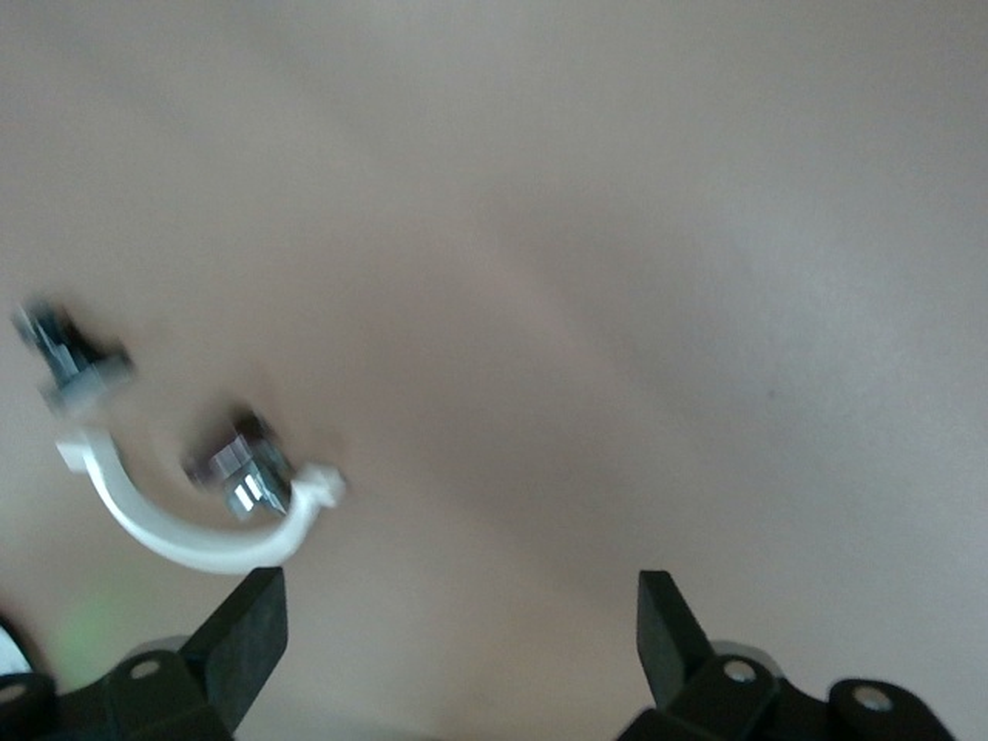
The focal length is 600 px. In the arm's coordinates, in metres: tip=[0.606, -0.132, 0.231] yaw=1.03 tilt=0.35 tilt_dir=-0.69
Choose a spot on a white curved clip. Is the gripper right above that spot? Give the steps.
White curved clip: at (204, 548)
Spot straight below the gripper: (500, 317)
Offset right in the image ≈ -0.237 m
Offset up in the image ≈ -0.189 m
Image right, in the arm's axes = (cos(yaw), sin(yaw)) = (cos(1.03), sin(1.03)) = (0.515, 0.857)
Image up, in the arm's axes = (-sin(yaw), cos(yaw)) = (-0.857, 0.515)
Move = offset right · image right + offset up · image up = -0.237 · (0.515, 0.857) + (-0.189) · (-0.857, 0.515) = (0.040, -0.300) m
Goal = tip + move = (0.606, -0.132) + (0.040, -0.300) = (0.646, -0.432) m
Distance to move = √(0.040² + (-0.300)²) = 0.303 m
Lined up (within 0.02 m)? 0.303 ≥ 0.02, so no
